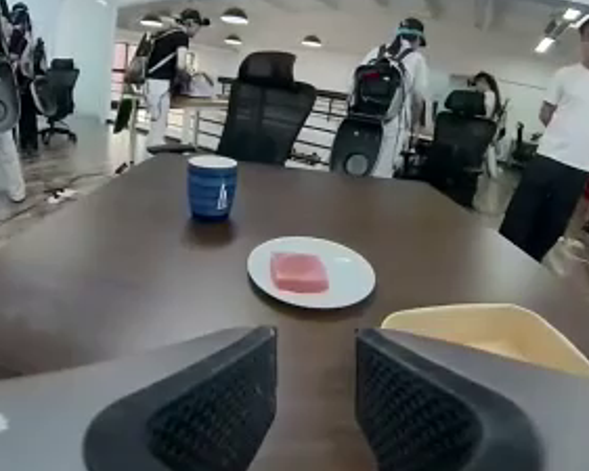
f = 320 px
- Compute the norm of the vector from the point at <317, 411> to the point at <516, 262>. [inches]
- 17.7 inches
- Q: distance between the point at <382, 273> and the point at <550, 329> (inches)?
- 8.6 inches
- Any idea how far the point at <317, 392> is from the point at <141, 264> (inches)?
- 9.8 inches
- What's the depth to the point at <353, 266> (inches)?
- 16.2 inches
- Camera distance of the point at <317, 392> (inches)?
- 9.9 inches
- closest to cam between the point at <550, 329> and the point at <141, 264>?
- the point at <550, 329>
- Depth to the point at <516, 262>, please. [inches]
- 19.2 inches
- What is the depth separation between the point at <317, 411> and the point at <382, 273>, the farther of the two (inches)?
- 7.6 inches
